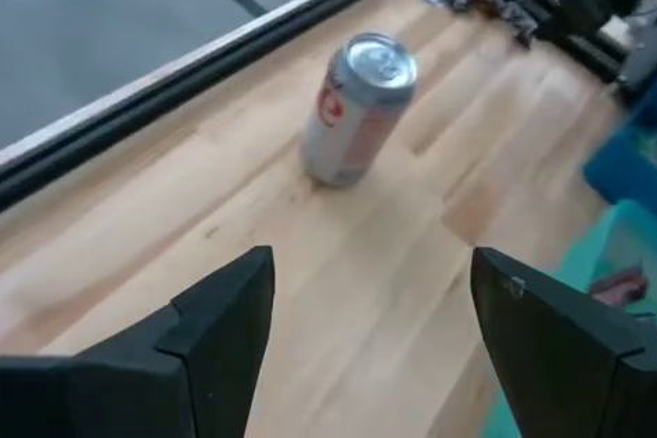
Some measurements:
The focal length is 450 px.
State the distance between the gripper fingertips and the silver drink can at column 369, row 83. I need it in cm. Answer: roughly 21.1 cm
